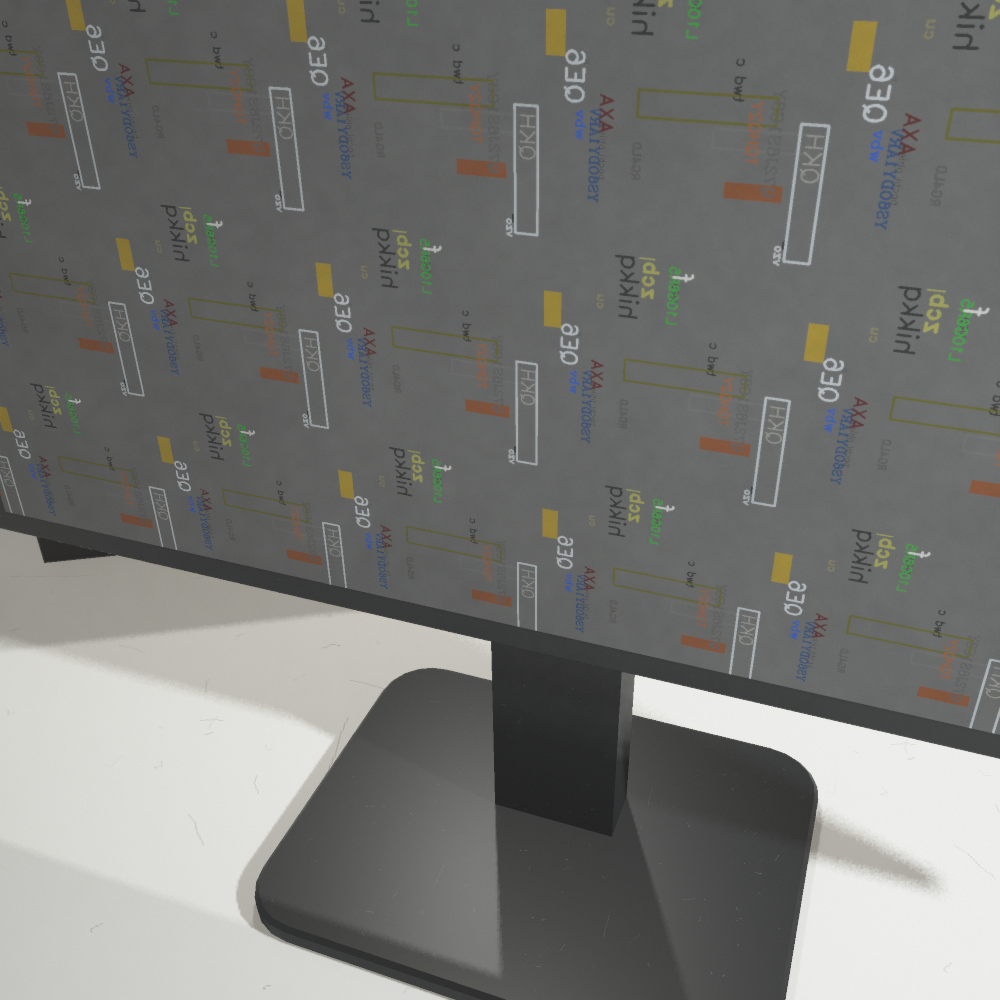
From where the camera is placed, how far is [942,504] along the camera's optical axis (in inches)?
13.01

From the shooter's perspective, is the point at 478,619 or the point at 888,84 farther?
the point at 478,619

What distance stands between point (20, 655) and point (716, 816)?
15.19 inches

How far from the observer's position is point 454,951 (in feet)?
1.405

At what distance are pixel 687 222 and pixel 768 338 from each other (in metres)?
0.042

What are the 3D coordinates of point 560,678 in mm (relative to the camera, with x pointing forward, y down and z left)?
(438, 72, -25)

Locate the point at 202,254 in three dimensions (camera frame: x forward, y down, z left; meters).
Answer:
(0.381, -0.087, 0.105)

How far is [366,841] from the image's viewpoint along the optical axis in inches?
18.70

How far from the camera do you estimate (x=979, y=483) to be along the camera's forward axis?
1.059ft

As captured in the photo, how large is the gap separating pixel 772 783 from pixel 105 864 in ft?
0.995

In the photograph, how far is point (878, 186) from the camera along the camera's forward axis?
0.291m

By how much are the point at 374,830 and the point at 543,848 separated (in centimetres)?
7.6

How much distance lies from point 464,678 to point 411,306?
0.257 meters

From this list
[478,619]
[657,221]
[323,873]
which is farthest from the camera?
[323,873]

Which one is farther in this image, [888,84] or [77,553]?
[77,553]

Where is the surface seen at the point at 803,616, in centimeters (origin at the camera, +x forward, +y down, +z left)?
(36.9, 4.0, -10.4)

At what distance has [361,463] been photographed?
0.404 metres

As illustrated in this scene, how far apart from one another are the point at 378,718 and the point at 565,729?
126 mm

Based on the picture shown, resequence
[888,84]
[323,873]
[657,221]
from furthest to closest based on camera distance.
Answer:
[323,873] > [657,221] > [888,84]

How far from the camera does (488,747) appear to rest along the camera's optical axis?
522 mm

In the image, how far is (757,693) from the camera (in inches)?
15.50

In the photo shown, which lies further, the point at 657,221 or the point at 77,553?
the point at 77,553

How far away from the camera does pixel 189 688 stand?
0.575 metres
